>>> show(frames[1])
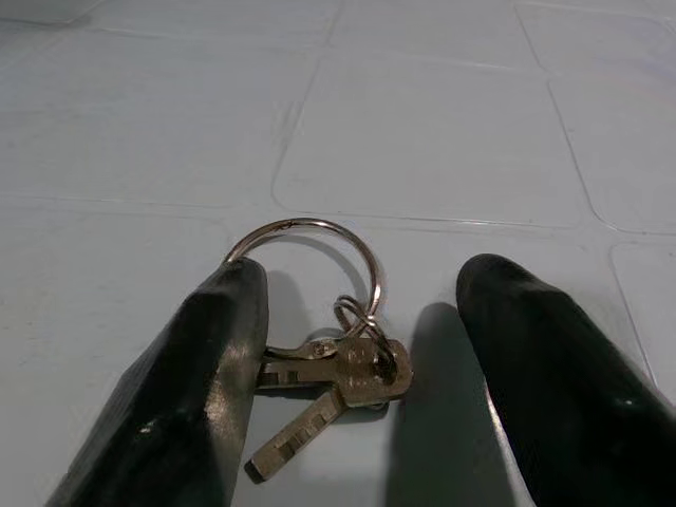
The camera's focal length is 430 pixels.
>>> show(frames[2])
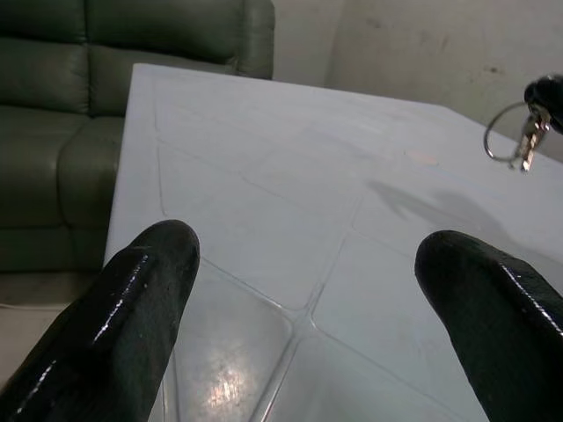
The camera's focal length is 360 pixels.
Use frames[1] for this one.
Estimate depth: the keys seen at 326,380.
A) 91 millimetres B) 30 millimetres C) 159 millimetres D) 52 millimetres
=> A) 91 millimetres
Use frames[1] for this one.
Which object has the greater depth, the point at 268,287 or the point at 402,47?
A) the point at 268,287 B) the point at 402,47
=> B) the point at 402,47
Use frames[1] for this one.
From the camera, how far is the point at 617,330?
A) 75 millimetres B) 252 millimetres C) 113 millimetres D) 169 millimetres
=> C) 113 millimetres
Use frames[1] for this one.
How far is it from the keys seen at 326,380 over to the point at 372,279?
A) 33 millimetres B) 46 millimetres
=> A) 33 millimetres
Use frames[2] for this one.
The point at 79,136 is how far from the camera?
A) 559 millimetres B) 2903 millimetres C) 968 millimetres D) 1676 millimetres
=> C) 968 millimetres
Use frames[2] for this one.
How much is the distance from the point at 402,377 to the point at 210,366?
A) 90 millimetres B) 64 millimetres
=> A) 90 millimetres
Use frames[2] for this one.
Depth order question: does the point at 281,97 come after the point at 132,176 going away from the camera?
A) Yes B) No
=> A) Yes
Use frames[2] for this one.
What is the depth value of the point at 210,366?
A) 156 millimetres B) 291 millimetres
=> A) 156 millimetres
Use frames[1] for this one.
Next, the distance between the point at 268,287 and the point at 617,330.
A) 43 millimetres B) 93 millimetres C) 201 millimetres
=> B) 93 millimetres
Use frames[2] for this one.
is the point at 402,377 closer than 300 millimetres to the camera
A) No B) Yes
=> B) Yes
